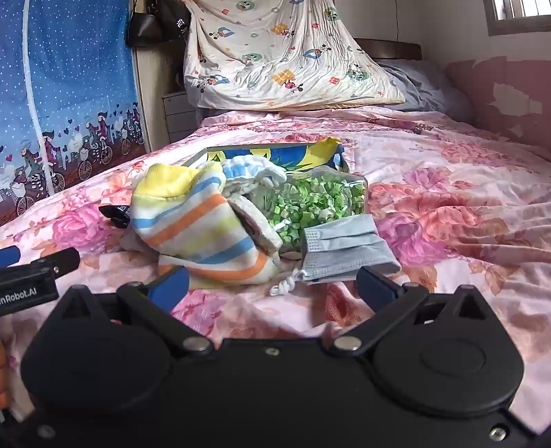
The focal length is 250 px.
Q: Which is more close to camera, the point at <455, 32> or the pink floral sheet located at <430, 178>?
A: That would be the pink floral sheet located at <430, 178>.
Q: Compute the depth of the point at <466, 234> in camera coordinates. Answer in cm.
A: Depth: 30.3 centimeters.
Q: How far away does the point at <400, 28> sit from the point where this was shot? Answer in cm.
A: It's 159.3 centimeters away.
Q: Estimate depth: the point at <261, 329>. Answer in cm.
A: It's roughly 18.9 centimeters from the lens.
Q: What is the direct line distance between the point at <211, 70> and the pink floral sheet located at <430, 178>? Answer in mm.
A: It's about 1245 millimeters.
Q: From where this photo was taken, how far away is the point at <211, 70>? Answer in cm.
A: Close to 123.7 centimeters.
